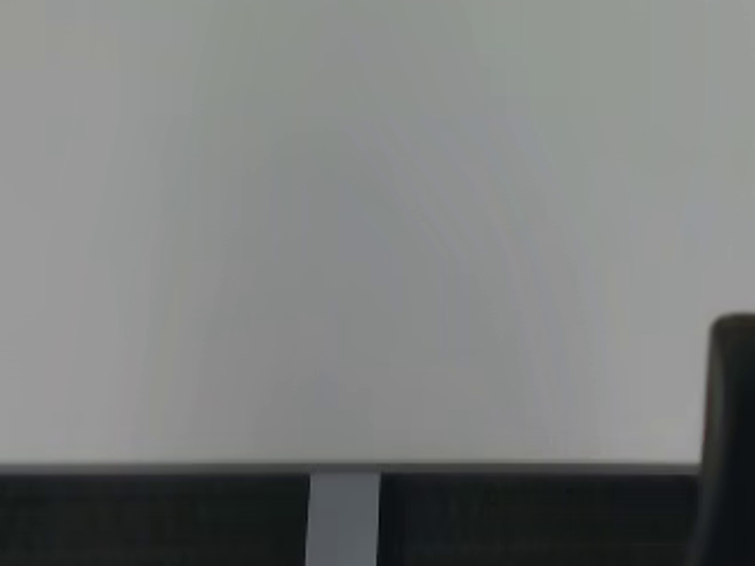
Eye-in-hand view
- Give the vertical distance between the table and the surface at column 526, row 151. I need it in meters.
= 0.000
